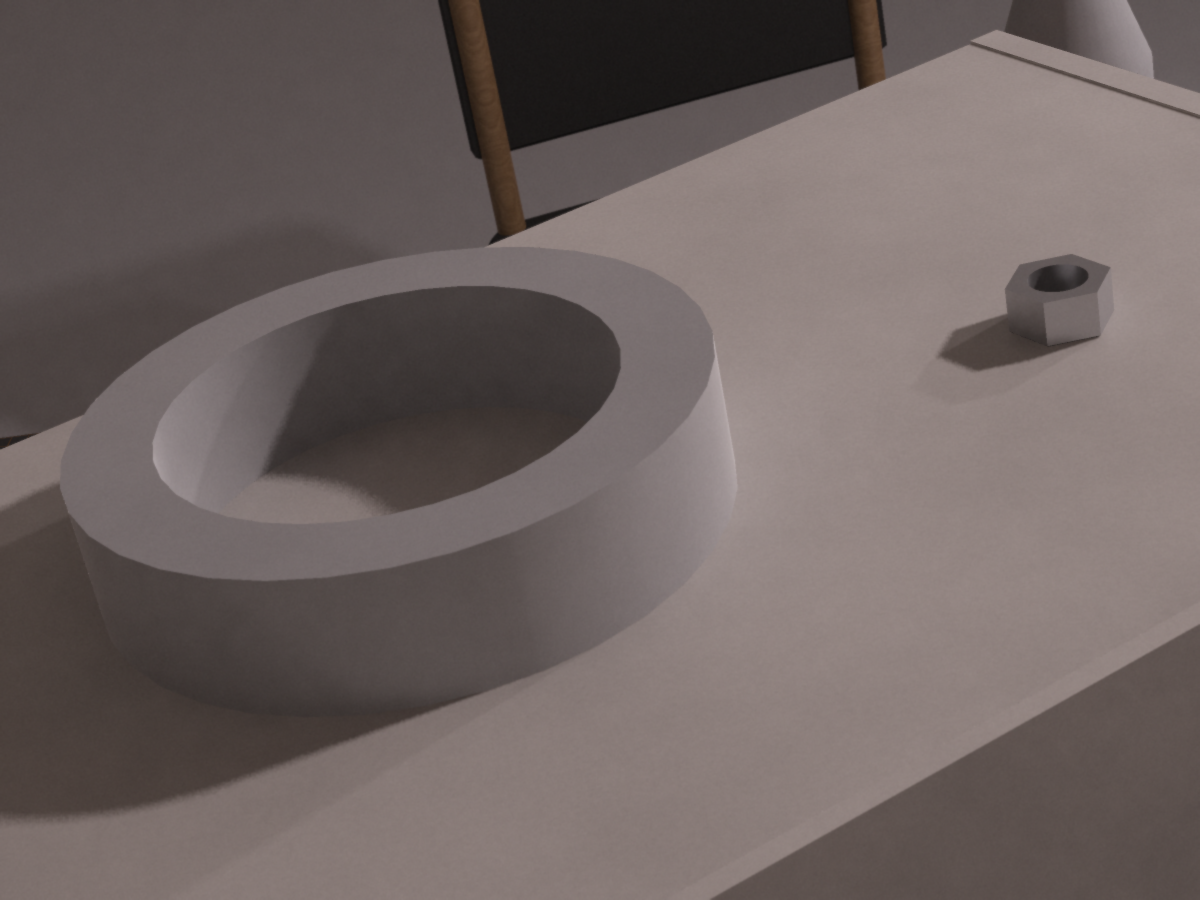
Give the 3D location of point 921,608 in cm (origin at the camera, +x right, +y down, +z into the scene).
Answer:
(4.7, 2.3, 35.7)

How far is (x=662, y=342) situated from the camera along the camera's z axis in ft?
1.284

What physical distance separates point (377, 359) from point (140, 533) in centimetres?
7.6

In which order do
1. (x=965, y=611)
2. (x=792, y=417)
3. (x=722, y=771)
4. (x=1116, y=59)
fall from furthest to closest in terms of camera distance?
(x=1116, y=59)
(x=792, y=417)
(x=965, y=611)
(x=722, y=771)

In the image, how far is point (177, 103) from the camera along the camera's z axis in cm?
424.1

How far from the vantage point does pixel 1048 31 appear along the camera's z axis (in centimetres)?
91.9

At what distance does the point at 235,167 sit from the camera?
393.0 cm

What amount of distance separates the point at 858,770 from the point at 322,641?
80 millimetres

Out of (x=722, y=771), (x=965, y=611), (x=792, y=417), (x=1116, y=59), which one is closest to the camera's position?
(x=722, y=771)

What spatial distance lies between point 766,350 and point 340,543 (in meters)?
0.109

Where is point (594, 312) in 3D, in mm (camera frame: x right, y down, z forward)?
(-1, -23, 405)

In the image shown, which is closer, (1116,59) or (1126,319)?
(1126,319)

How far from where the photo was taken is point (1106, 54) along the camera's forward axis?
0.918 m

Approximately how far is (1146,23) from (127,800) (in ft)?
11.863

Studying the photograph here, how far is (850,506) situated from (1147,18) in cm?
356.9

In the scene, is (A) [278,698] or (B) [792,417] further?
(B) [792,417]

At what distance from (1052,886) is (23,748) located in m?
0.152

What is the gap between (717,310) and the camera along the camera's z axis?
0.452 m

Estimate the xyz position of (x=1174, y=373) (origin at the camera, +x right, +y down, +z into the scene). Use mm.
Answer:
(94, -13, 403)

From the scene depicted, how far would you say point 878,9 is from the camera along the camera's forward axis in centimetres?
238.2

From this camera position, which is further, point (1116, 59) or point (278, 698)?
point (1116, 59)

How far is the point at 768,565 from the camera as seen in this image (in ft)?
1.227

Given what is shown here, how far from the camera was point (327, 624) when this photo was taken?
13.82 inches
